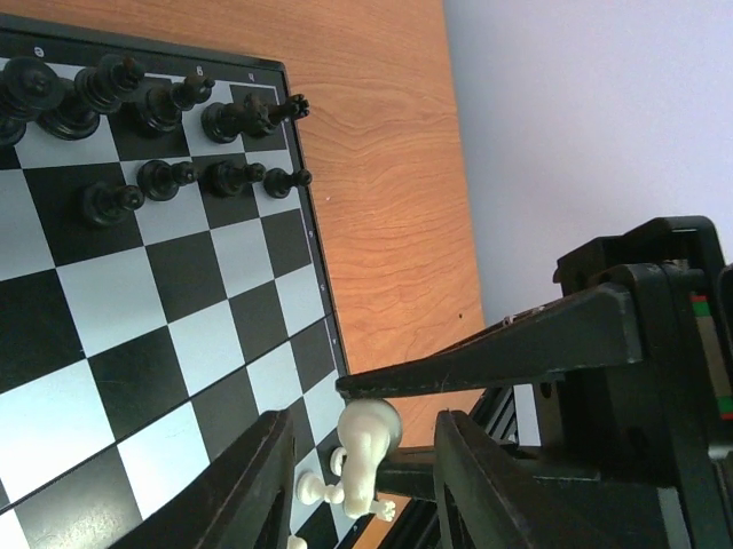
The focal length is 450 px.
Prompt: Say the depth of the spot at pixel [165, 316]. I need it in inches. A rough figure will do. Return JSON.
Response: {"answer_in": 7}

Prompt: The spot at pixel [88, 405] — depth? I need it in inches. A rough figure will do. Return JSON.
Response: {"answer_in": 6}

Prompt: Distance between the spot at pixel [525, 133] and the spot at pixel [26, 472] please
I need it in inches. A rough figure will do. Return JSON.
Response: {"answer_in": 22}

Prompt: How far does the spot at pixel [525, 133] lie from the point of view of this shot? I need it in inches. A rough figure will do. Return JSON.
Response: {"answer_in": 21}

Prompt: Tell me how far into the scene the spot at pixel [26, 472] sits, measured from the camera. I need it in inches. A rough figure will do. Return JSON.
Response: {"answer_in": 5}

Prompt: how far between the spot at pixel [88, 405] and the spot at pixel [545, 61]
I need it in inches. A rough figure will do. Return JSON.
Response: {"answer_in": 22}

Prompt: I want the one farther from the camera, the spot at pixel [289, 104] or the spot at pixel [545, 61]. Return JSON.
Response: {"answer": "spot at pixel [545, 61]"}

